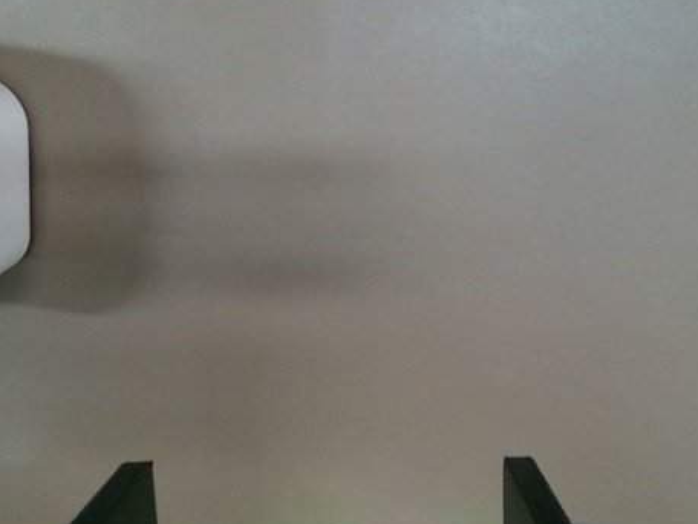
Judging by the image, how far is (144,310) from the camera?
639 millimetres

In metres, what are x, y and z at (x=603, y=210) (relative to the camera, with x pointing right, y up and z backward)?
(0.244, 0.049, -0.558)

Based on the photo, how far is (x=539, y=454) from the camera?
25.32 inches

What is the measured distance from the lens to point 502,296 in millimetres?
594

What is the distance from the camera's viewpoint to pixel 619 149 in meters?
0.540

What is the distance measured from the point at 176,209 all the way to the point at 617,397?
49.7cm

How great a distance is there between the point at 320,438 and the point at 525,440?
0.739 feet

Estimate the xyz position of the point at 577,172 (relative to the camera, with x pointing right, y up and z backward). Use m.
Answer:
(0.216, 0.085, -0.550)

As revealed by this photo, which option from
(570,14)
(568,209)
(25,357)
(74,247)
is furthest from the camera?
(25,357)

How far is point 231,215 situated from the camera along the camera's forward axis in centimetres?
59.7

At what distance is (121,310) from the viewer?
0.642 m

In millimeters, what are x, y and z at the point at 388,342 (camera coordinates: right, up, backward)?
(41, -84, -621)

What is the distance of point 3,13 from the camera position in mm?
560

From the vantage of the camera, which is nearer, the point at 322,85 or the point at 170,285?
the point at 322,85

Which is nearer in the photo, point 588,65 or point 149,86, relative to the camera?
point 588,65

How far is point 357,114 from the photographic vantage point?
555mm

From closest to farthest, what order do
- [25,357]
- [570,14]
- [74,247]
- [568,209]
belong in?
[570,14]
[568,209]
[74,247]
[25,357]

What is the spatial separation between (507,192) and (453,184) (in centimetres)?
5.2

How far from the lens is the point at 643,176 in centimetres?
54.5

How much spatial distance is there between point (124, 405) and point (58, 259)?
17.8 cm

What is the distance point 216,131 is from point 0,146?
0.187 meters

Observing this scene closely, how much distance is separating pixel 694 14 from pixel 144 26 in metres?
0.493

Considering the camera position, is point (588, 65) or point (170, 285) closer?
point (588, 65)
